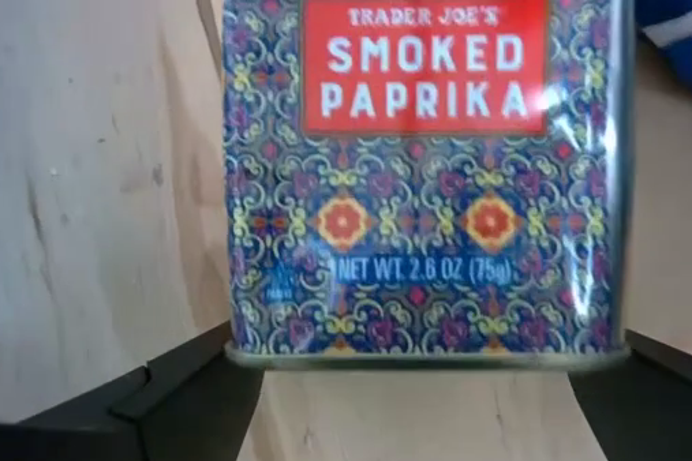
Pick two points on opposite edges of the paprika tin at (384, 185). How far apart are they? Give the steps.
True size ~ 6.0 cm
Endpoints: (225, 185), (628, 185)
Size in the image = 628 - 225 = 403 px
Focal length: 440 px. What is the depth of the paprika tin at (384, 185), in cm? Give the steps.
Depth = focal length * true size / size in the image = 440 * 6.0 / 403 = 6.6 cm
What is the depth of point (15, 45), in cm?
11.0
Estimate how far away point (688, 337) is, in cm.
11.0
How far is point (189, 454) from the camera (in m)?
0.070
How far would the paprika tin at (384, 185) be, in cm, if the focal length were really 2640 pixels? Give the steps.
Depth = focal length * true size / size in the image = 2640 * 6.0 / 403 = 39.3 cm
